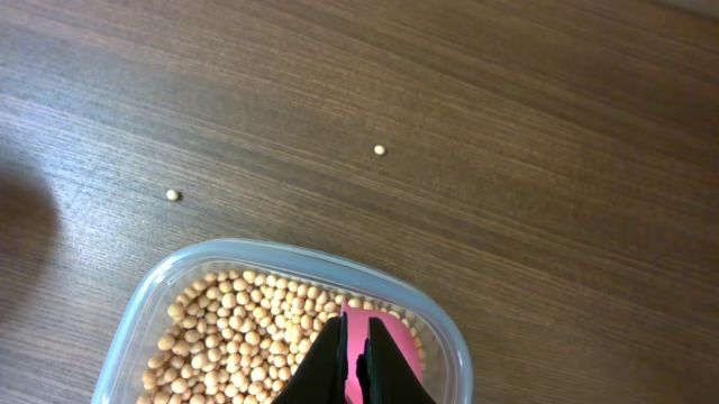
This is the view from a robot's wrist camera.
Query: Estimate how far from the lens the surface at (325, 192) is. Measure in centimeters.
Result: 25.2
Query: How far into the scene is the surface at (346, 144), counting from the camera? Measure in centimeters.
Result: 26.1
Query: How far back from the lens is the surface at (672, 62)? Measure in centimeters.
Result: 29.5
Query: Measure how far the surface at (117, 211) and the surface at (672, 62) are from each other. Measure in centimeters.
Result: 43.8
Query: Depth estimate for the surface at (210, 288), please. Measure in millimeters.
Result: 183
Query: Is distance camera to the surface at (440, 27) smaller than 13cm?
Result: Nope.
